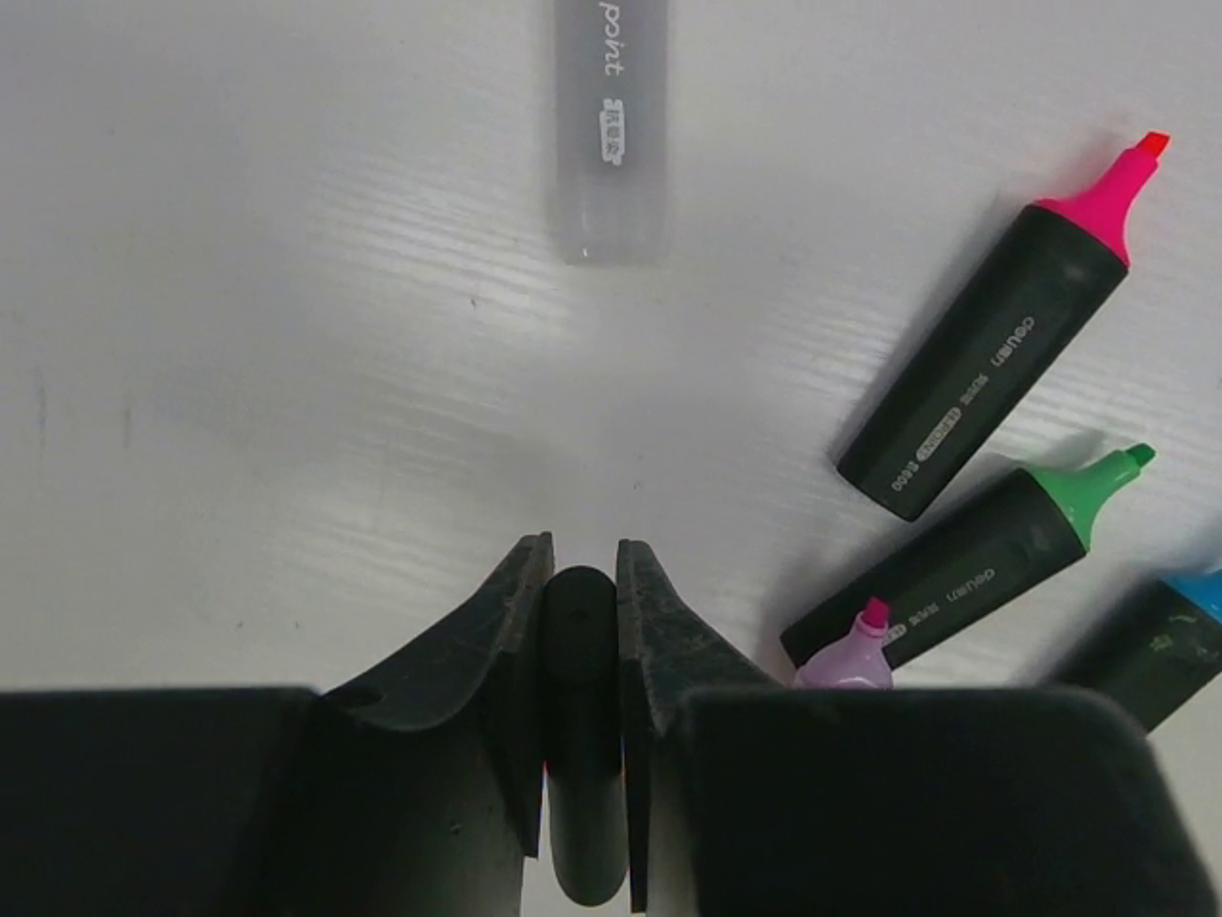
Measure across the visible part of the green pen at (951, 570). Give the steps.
True span ≈ 9.9 cm
Opposite edges: (794, 664), (1154, 450)
Span in pixels = √((1154 - 794)² + (664 - 450)²) = 419 px
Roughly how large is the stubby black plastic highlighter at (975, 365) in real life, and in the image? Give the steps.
True span ≈ 9.9 cm
Opposite edges: (871, 496), (1161, 134)
Span in pixels = √((1161 - 871)² + (496 - 134)²) = 464 px
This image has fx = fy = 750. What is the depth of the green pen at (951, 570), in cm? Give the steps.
Depth = focal length × true span / span in pixels = 750 × 9.9 / 419 = 17.7 cm
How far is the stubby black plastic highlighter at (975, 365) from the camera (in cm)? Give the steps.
Depth = focal length × true span / span in pixels = 750 × 9.9 / 464 = 16.0 cm
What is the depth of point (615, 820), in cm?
12.4
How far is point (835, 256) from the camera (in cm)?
17.4
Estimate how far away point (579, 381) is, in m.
0.182
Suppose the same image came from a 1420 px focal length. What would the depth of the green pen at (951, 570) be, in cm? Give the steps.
Depth = focal length × true span / span in pixels = 1420 × 9.9 / 419 = 33.6 cm
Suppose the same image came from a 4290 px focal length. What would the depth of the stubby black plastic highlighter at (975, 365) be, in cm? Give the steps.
Depth = focal length × true span / span in pixels = 4290 × 9.9 / 464 = 91.5 cm
